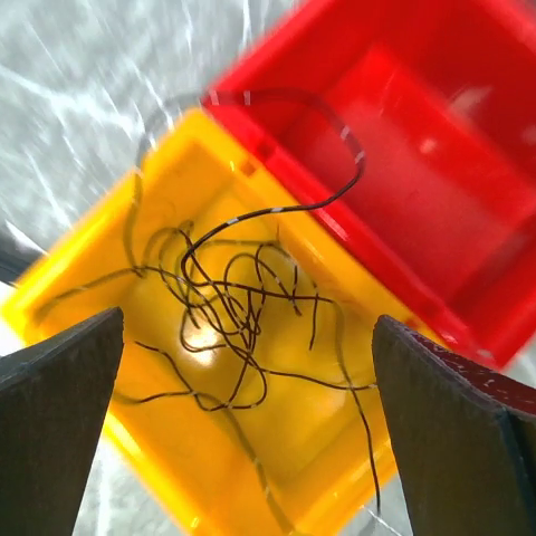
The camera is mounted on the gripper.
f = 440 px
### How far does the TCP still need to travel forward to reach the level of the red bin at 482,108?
0.128 metres ahead.

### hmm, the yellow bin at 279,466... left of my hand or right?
Easy: right.

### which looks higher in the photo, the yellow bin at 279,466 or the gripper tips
The gripper tips are higher in the photo.

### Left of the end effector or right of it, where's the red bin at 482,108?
Right, judging by the image.

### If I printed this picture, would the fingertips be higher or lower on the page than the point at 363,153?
The fingertips are lower in the picture.

